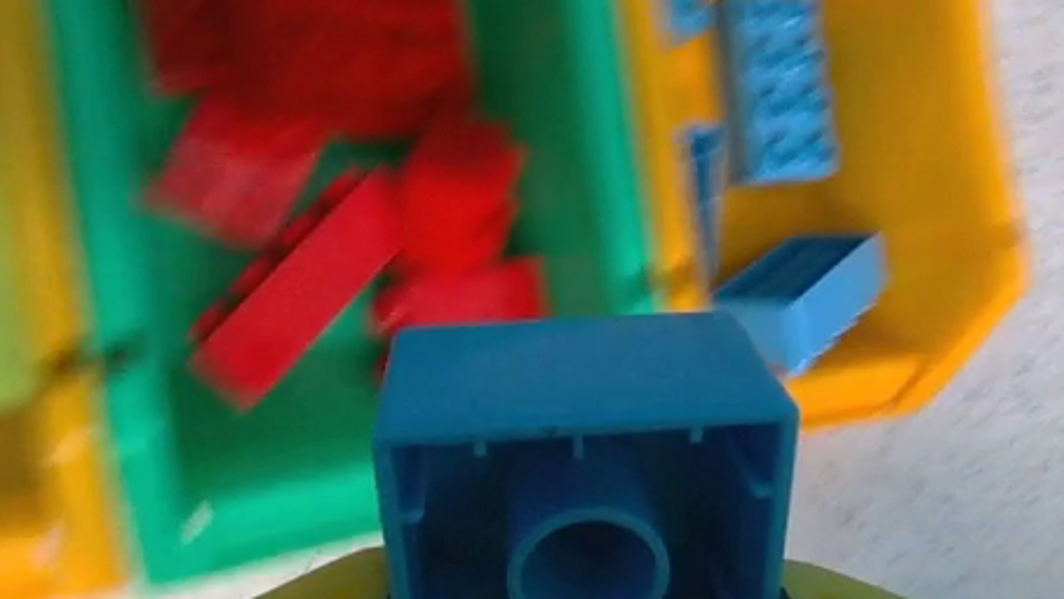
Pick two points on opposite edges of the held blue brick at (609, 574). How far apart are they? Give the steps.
Real size ≈ 3.1 cm
Endpoints: (388, 574), (783, 574)
Apparent size = 783 - 388 = 395 px
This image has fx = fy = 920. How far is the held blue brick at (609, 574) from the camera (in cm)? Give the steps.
Distance from the camera = focal length · real size / apparent size = 920 · 3.1 / 395 = 7.2 cm
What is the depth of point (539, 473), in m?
0.08
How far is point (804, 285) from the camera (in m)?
0.27
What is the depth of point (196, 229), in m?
0.24
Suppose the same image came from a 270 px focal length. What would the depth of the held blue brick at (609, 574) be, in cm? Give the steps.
Distance from the camera = focal length · real size / apparent size = 270 · 3.1 / 395 = 2.1 cm
